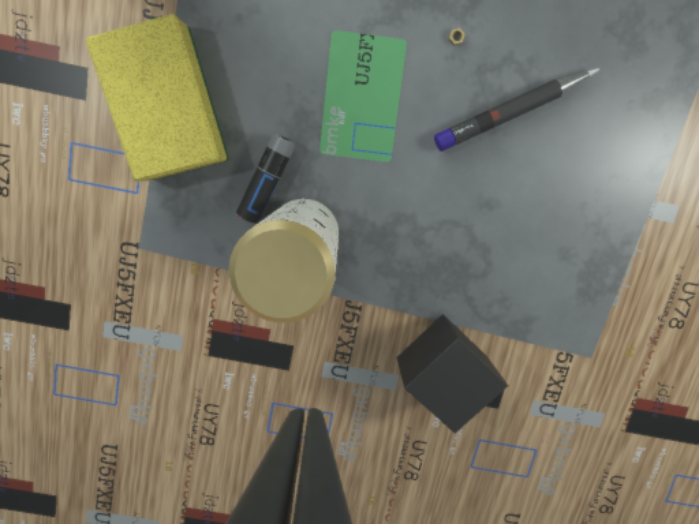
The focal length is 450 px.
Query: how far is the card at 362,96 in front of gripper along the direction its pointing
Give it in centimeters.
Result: approx. 24.6 cm
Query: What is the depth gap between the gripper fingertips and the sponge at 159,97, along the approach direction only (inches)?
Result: approx. 8.6 in
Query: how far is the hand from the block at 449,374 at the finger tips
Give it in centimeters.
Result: approx. 22.7 cm
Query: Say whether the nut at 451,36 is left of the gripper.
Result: nope
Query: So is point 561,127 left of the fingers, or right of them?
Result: right
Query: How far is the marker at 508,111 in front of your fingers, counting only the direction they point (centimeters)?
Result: approx. 23.3 cm
